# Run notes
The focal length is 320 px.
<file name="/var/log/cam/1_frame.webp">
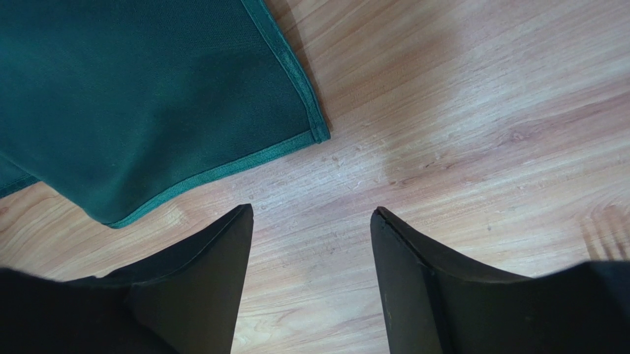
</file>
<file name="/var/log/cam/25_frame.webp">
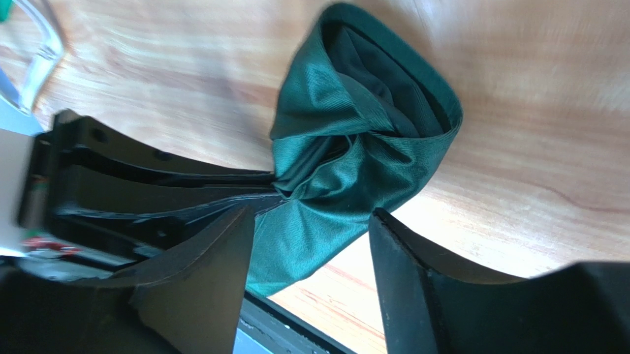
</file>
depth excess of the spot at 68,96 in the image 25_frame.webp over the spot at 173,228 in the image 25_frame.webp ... 226mm
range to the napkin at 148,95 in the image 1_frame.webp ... 174mm
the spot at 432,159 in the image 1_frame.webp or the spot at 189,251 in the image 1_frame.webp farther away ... The spot at 432,159 in the image 1_frame.webp
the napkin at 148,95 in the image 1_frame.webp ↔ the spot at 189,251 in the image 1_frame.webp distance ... 120mm
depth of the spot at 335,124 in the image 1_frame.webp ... 158mm
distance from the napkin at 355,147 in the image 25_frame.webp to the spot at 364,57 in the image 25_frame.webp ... 41mm
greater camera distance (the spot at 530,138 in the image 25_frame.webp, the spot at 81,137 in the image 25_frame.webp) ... The spot at 81,137 in the image 25_frame.webp
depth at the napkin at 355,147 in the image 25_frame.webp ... 152mm
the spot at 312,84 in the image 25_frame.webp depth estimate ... 143mm
